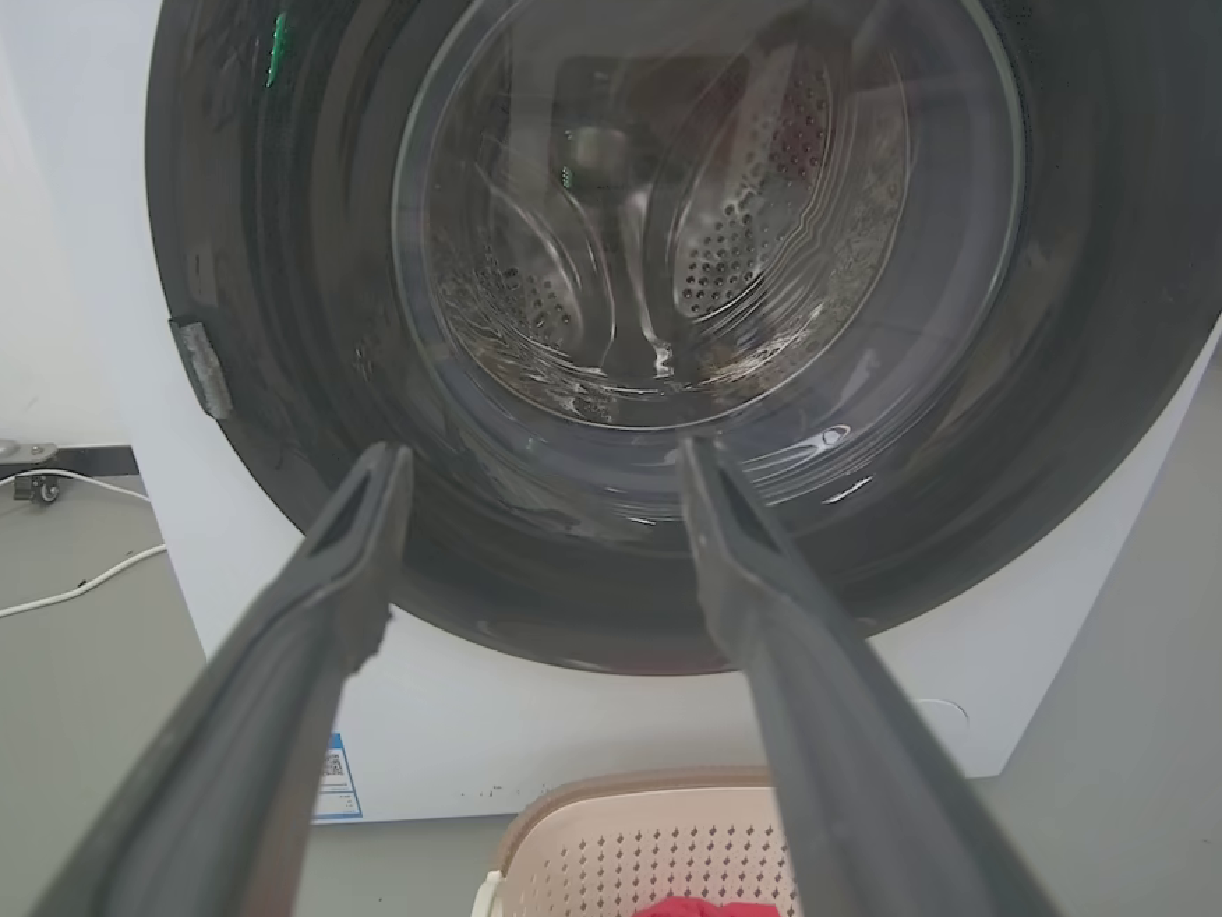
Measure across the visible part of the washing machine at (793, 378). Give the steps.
True span ≈ 55.4 cm
Edge pixels: (112, 378), (1198, 378)
Apparent span = 1198 − 112 = 1086 px
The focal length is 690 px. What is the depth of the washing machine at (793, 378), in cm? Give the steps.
Depth = focal length × true span ÷ apparent span = 690 × 55.4 ÷ 1086 = 35.2 cm
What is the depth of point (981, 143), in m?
0.332
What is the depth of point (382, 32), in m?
0.275
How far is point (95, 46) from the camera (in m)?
0.277
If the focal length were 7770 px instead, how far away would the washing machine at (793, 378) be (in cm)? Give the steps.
Depth = focal length × true span ÷ apparent span = 7770 × 55.4 ÷ 1086 = 396.4 cm
